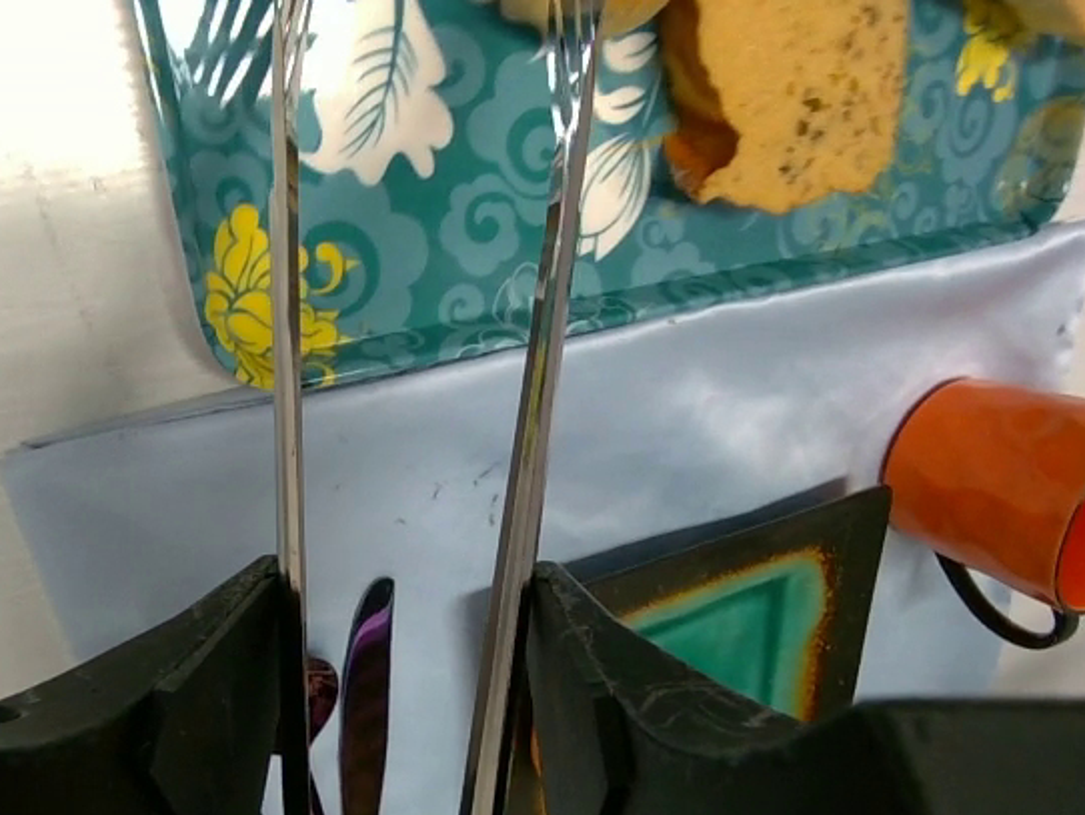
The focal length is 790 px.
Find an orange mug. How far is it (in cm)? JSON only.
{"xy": [985, 469], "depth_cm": 33.6}
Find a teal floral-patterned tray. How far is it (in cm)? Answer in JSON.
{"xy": [425, 129], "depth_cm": 22.6}
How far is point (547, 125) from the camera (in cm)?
24.1
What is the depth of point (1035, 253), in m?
0.347
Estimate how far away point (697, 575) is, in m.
0.324
